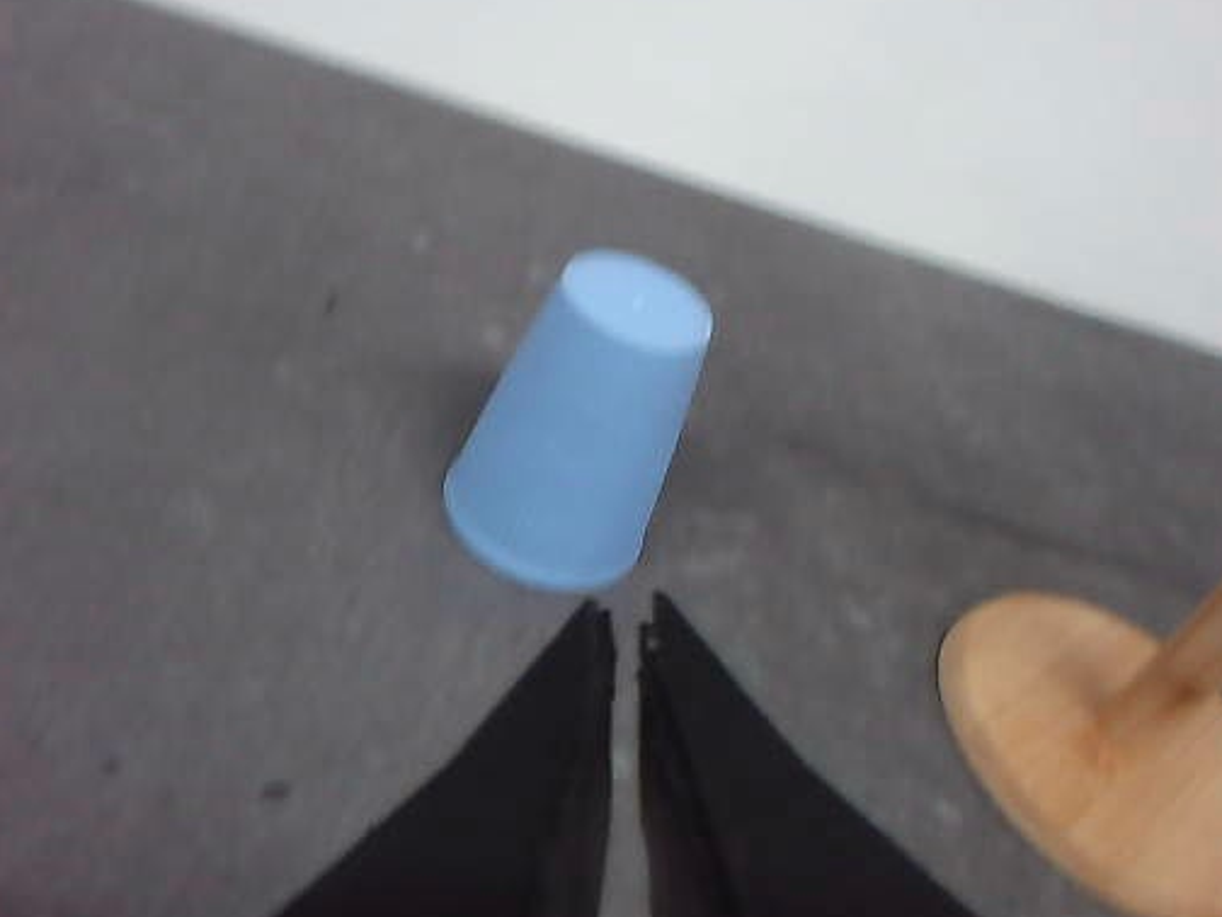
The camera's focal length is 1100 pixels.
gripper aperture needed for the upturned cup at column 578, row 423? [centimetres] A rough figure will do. 7 centimetres.
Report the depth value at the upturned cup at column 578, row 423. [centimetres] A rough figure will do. 38 centimetres.
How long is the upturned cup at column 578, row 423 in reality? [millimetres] 129 millimetres.
